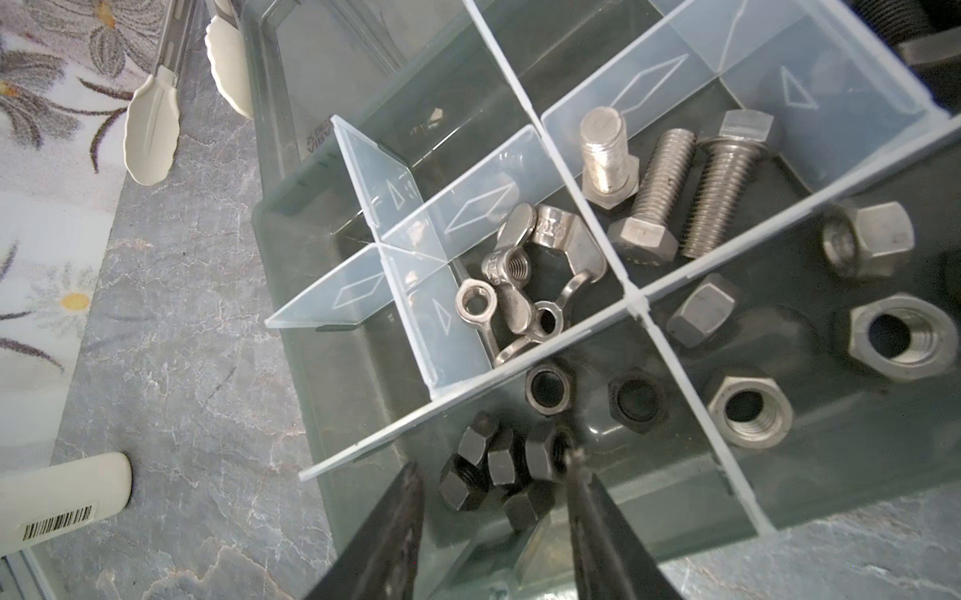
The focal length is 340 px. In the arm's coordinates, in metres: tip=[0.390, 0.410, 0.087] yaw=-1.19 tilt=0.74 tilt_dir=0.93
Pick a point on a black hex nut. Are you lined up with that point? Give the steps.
Black hex nut: at (528, 505)
Where the gripper would land, going straight down: (543, 434)
Error right in the picture ≈ -0.006 m
Error up in the picture ≈ -0.027 m
Picture right, in the arm's axes = (cos(yaw), sin(yaw)) = (cos(-1.19), sin(-1.19)) = (0.372, -0.928)
Picture up, in the arm's axes = (-sin(yaw), cos(yaw)) = (0.928, 0.372)
Move = error right · picture right + error up · picture up = -0.006 · (0.372, -0.928) + (-0.027) · (0.928, 0.372) = (-0.027, -0.004) m
New position = tip + move = (0.390, 0.410) + (-0.027, -0.004) = (0.363, 0.406) m
Length of the move = √((-0.027)² + (-0.004)²) = 0.027 m
Lined up (within 0.02 m)? 0.027 ≥ 0.02, so no
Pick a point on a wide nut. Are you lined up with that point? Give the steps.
Wide nut: at (749, 407)
Where the gripper would land, going straight down: (543, 434)
Error right in the picture ≈ 0.073 m
Error up in the picture ≈ 0.014 m
Picture right, in the arm's axes = (cos(yaw), sin(yaw)) = (cos(-1.19), sin(-1.19)) = (0.372, -0.928)
Picture up, in the arm's axes = (-sin(yaw), cos(yaw)) = (0.928, 0.372)
Move = error right · picture right + error up · picture up = 0.073 · (0.372, -0.928) + 0.014 · (0.928, 0.372) = (0.040, -0.063) m
New position = tip + move = (0.390, 0.410) + (0.040, -0.063) = (0.430, 0.347) m
Length of the move = √(0.040² + (-0.063)²) = 0.075 m
Lined up (within 0.02 m)? 0.075 ≥ 0.02, so no
